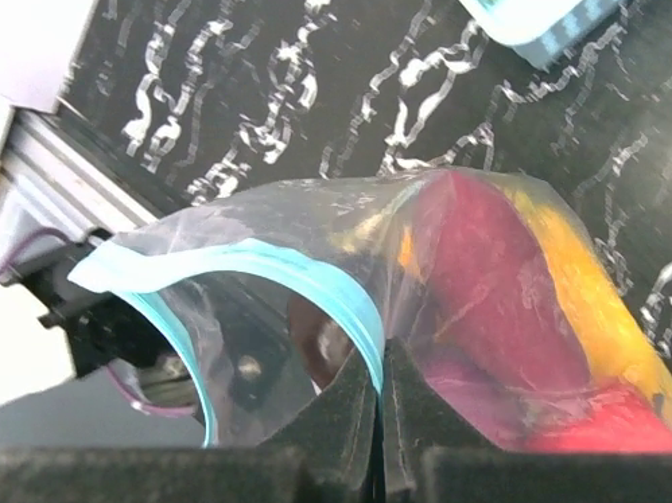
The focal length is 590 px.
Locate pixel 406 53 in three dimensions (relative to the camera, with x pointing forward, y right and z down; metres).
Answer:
(0.422, 0.051, -0.143)

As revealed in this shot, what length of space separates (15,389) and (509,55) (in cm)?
37.7

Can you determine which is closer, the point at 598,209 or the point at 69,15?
the point at 598,209

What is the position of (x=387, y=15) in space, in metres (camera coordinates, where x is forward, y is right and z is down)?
(0.431, 0.038, -0.173)

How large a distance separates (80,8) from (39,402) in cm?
40.8

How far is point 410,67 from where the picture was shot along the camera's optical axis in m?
0.420

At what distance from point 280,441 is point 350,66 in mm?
399

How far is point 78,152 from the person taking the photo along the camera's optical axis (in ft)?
2.017

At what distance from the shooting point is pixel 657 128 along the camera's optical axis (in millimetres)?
334

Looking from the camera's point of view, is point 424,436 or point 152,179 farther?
point 152,179

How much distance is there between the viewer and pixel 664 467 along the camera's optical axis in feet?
0.106

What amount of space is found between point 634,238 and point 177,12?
1.418 ft

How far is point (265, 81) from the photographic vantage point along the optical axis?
48.8 cm

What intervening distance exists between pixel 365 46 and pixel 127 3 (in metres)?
0.271

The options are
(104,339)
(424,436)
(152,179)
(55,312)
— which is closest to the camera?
(424,436)

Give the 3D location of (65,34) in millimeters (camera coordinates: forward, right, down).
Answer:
(620, -271, -219)

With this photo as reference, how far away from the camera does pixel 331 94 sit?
0.454 meters

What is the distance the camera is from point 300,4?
0.472 metres

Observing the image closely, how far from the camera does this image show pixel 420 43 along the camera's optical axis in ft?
1.364

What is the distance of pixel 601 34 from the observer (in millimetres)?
352

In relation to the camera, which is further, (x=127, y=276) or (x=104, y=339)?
(x=104, y=339)

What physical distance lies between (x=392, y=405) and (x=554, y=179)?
30.5 centimetres

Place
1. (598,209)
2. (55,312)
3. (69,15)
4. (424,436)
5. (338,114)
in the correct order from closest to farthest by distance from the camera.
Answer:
(424,436) → (598,209) → (55,312) → (338,114) → (69,15)
